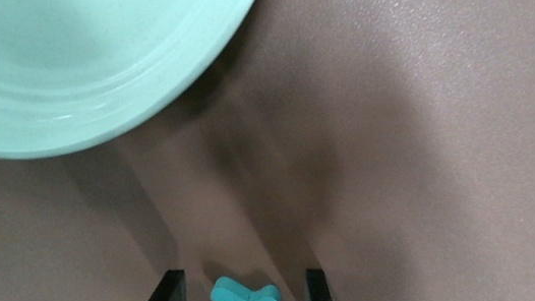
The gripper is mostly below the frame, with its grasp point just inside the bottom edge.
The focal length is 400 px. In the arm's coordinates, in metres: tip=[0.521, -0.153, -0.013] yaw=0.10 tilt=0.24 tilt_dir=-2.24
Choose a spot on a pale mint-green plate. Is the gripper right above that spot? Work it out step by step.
Pale mint-green plate: pixel (86, 4)
Spot straight below the gripper: (242, 290)
Offset right in the image ~ -0.052 m
Offset up in the image ~ 0.115 m
Image right, in the arm's axes = (cos(yaw), sin(yaw)) = (cos(0.10), sin(0.10)) = (0.995, 0.100)
Image up, in the arm's axes = (-sin(yaw), cos(yaw)) = (-0.100, 0.995)
Move = offset right * image right + offset up * image up = -0.052 * (0.995, 0.100) + 0.115 * (-0.100, 0.995) = (-0.063, 0.109) m
Goal = tip + move = (0.521, -0.153) + (-0.063, 0.109) = (0.458, -0.044) m
Length of the move = sqrt((-0.063)**2 + 0.109**2) = 0.126 m
Lined up (within 0.02 m)? 0.126 >= 0.02, so no
